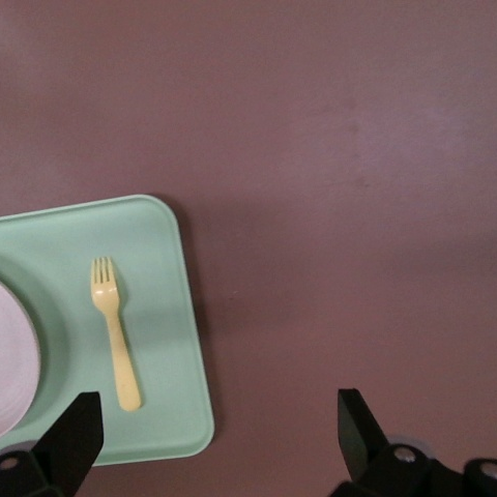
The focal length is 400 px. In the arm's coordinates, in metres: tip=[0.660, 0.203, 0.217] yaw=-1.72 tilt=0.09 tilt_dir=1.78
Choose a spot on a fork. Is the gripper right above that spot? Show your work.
Fork: pixel (115, 330)
Going straight down, the gripper lands at: (252, 278)
Offset right in the picture ≈ -0.135 m
Offset up in the picture ≈ -0.051 m
Picture right, in the arm's axes = (cos(yaw), sin(yaw)) = (cos(-1.72), sin(-1.72)) = (-0.149, -0.989)
Picture up, in the arm's axes = (-sin(yaw), cos(yaw)) = (0.989, -0.149)
Move = offset right × picture right + offset up × picture up = -0.135 × (-0.149, -0.989) + (-0.051) × (0.989, -0.149) = (-0.030, 0.141) m
Goal = tip + move = (0.660, 0.203) + (-0.030, 0.141) = (0.630, 0.344) m
Distance to move = √((-0.030)² + 0.141²) = 0.144 m
Lined up (within 0.02 m)? 0.144 ≥ 0.02, so no
